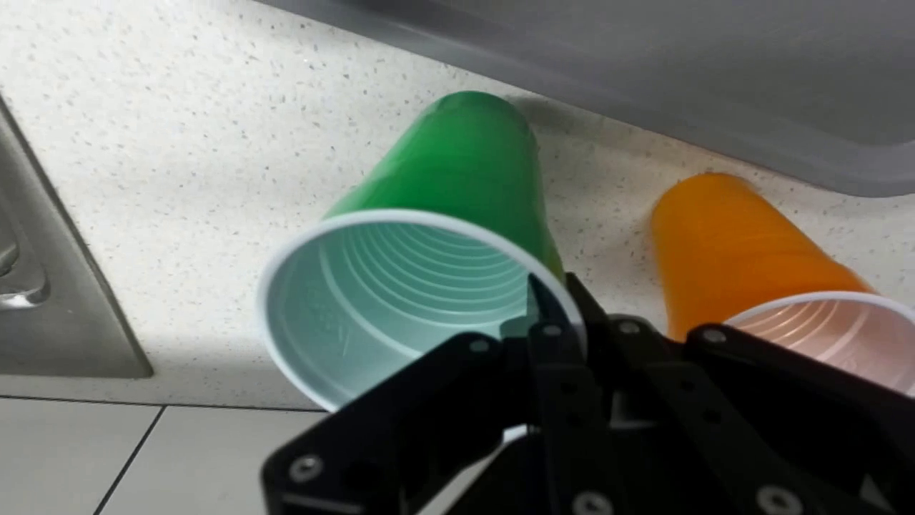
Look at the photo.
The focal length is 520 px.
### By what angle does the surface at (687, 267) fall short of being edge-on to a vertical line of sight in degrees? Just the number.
8

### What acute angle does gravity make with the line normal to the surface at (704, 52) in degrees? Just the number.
0

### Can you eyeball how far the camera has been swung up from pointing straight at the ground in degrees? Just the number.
38

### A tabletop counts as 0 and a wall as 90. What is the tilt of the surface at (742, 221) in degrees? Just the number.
81

